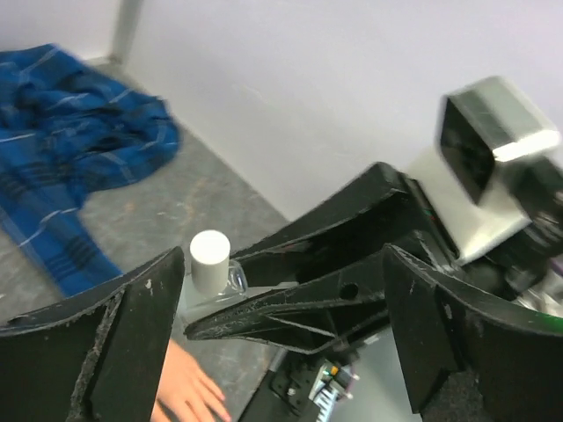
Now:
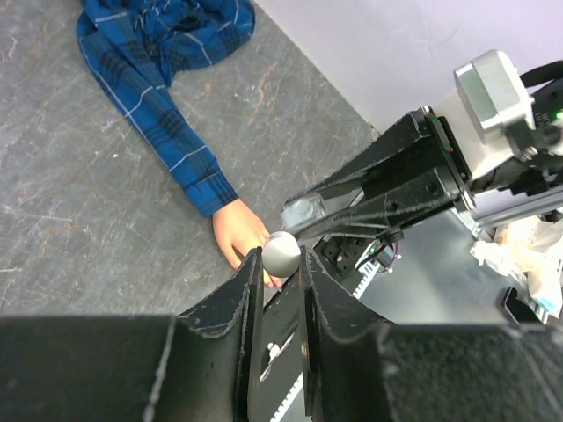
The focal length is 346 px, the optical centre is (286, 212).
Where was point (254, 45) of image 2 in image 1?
[180, 162]
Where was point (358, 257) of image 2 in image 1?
[311, 386]
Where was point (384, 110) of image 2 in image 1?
hidden
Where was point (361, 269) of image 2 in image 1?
[316, 400]
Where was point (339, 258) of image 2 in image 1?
[291, 392]
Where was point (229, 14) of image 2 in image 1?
[152, 134]
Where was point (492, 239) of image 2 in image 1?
hidden
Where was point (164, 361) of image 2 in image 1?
on the gripper
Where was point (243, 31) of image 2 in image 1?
[168, 149]
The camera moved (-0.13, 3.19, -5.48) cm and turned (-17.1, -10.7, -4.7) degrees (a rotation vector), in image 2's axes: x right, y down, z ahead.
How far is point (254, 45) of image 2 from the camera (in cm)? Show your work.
Same point in image 1: (180, 162)
Lens distortion: small
Without the rotation = (180, 162) rotated by (17.1, 10.7, 4.7) degrees = (250, 46)
Shift in x = 250 - 254 = -4 px, too small to triangulate
Depth ~ 75.9 cm
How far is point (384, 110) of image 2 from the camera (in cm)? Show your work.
Same point in image 1: hidden, so can't triangulate
Depth ~ 84.3 cm
